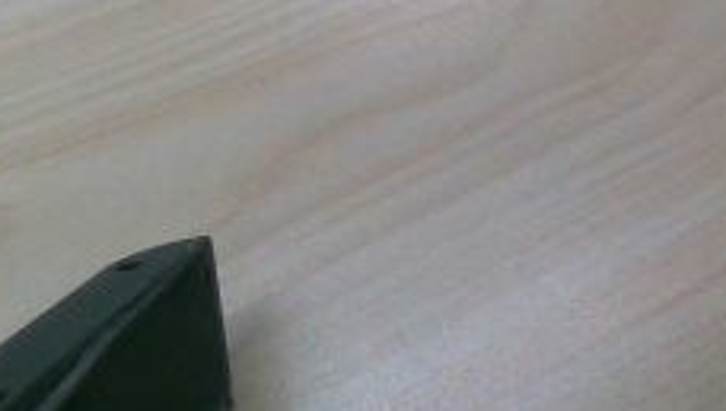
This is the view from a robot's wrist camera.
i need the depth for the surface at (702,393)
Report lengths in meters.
0.092 m

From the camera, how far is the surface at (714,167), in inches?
4.3 in

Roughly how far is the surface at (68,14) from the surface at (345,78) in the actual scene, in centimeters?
5.7 cm

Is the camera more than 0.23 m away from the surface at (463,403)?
no

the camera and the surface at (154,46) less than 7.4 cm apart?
no

